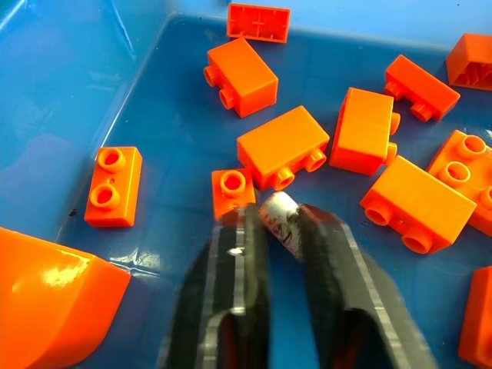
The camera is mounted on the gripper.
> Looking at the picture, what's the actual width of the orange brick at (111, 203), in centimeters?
roughly 1.7 cm
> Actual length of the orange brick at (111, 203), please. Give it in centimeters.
roughly 3.0 cm
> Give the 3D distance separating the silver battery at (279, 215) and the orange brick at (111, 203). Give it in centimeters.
roughly 5.9 cm
